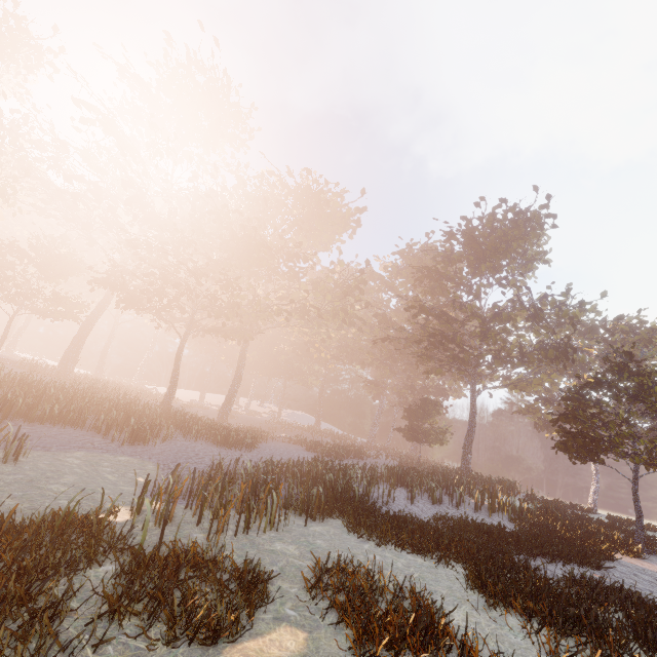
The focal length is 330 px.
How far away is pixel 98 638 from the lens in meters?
4.05

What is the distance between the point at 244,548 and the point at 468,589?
16.9ft

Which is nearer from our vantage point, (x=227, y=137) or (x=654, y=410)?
(x=654, y=410)

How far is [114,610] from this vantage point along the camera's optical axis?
451 cm

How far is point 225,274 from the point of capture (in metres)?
29.3

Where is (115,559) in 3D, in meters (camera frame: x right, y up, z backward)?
(-3.57, -3.88, -5.50)

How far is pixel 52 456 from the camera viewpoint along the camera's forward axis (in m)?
13.5

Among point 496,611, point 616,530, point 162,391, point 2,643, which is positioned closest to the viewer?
point 2,643

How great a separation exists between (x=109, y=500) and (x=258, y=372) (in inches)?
2498

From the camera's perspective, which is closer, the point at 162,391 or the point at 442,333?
the point at 442,333

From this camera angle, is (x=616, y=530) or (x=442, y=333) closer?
(x=616, y=530)

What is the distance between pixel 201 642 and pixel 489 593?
20.4 feet

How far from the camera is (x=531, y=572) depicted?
26.1 feet

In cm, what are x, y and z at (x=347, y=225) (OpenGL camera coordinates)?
(286, 1555, -4950)

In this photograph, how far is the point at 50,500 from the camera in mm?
8391

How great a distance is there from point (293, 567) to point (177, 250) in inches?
1129

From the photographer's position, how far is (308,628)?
5023mm

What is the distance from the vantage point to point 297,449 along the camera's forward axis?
33.8m

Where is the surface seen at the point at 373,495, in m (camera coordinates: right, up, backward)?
(2.18, -8.13, -16.02)

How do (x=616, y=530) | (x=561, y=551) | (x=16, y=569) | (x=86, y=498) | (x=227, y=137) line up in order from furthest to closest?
(x=227, y=137), (x=616, y=530), (x=561, y=551), (x=86, y=498), (x=16, y=569)

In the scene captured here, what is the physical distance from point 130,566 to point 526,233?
3670 centimetres

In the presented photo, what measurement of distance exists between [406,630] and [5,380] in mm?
25324

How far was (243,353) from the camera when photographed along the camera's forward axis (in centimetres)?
4338
